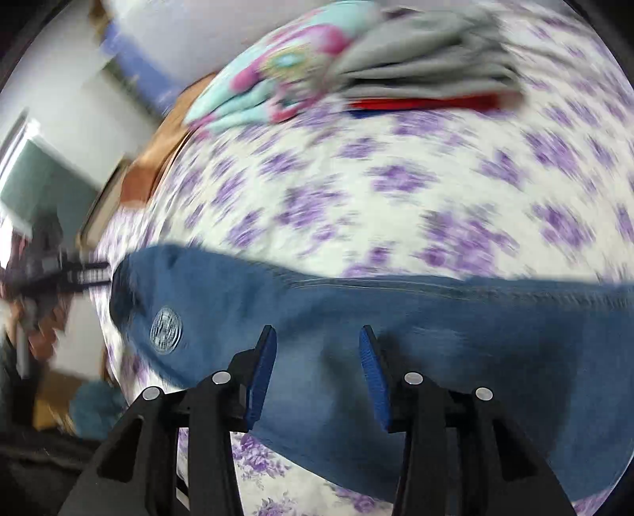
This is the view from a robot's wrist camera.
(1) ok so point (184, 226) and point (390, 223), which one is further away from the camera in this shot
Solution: point (184, 226)
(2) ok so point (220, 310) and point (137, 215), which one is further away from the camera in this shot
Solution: point (137, 215)
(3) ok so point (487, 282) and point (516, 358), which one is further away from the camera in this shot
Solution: point (487, 282)
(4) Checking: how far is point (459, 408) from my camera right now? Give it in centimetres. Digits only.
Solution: 6.3
